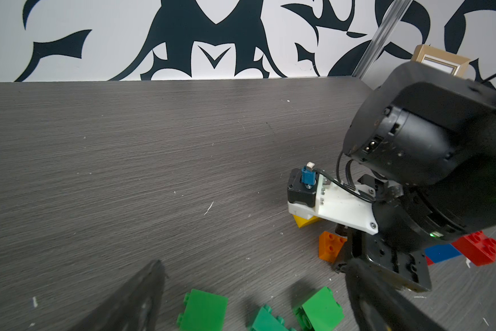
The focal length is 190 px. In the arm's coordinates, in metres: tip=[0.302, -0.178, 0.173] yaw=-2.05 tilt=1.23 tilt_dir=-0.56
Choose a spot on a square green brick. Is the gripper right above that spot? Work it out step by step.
Square green brick: pixel (200, 321)
Going straight down, the gripper lands at: (223, 313)
Error right in the image ≈ -0.022 m
Error up in the image ≈ -0.006 m
Image right, in the arm's axes = (cos(yaw), sin(yaw)) = (cos(-2.05), sin(-2.05)) = (-0.461, -0.887)
Image up, in the arm's axes = (-sin(yaw), cos(yaw)) = (0.887, -0.461)
Move = error right · image right + error up · image up = -0.022 · (-0.461, -0.887) + (-0.006) · (0.887, -0.461) = (0.005, 0.022) m
New position = tip + move = (0.302, -0.178) + (0.005, 0.022) = (0.307, -0.156) m
Distance to move = √(0.005² + 0.022²) = 0.023 m
Lined up (within 0.02 m)? 0.023 ≥ 0.02, so no
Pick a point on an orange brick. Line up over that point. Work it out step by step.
Orange brick: pixel (330, 242)
Going straight down, the gripper lands at: (223, 313)
Error right in the image ≈ 0.147 m
Error up in the image ≈ 0.082 m
Image right, in the arm's axes = (cos(yaw), sin(yaw)) = (cos(-2.05), sin(-2.05)) = (-0.461, -0.887)
Image up, in the arm's axes = (-sin(yaw), cos(yaw)) = (0.887, -0.461)
Move = error right · image right + error up · image up = 0.147 · (-0.461, -0.887) + 0.082 · (0.887, -0.461) = (0.005, -0.168) m
New position = tip + move = (0.302, -0.178) + (0.005, -0.168) = (0.307, -0.346) m
Distance to move = √(0.005² + (-0.168)²) = 0.168 m
Lined up to begin with (within 0.02 m)? 0.168 ≥ 0.02, so no
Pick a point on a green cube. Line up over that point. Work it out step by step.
Green cube: pixel (319, 314)
Going straight down, the gripper lands at: (223, 313)
Error right in the image ≈ 0.103 m
Error up in the image ≈ 0.002 m
Image right, in the arm's axes = (cos(yaw), sin(yaw)) = (cos(-2.05), sin(-2.05)) = (-0.461, -0.887)
Image up, in the arm's axes = (-sin(yaw), cos(yaw)) = (0.887, -0.461)
Move = error right · image right + error up · image up = 0.103 · (-0.461, -0.887) + 0.002 · (0.887, -0.461) = (-0.046, -0.092) m
New position = tip + move = (0.302, -0.178) + (-0.046, -0.092) = (0.256, -0.270) m
Distance to move = √((-0.046)² + (-0.092)²) = 0.103 m
Lined up to begin with (within 0.02 m)? 0.103 ≥ 0.02, so no
